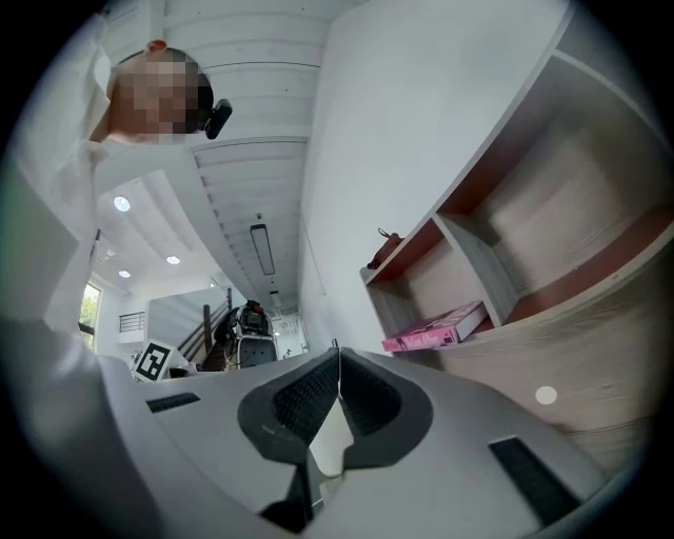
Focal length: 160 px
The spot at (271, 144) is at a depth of 1.28 m.
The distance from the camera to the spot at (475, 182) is 0.19 m.
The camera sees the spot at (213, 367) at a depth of 2.69 m.
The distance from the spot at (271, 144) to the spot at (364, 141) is 1.28 m.
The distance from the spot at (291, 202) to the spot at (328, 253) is 1.21 m.
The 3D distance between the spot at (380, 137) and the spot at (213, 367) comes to 4.62 m.
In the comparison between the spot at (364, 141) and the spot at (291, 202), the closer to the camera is the spot at (364, 141).
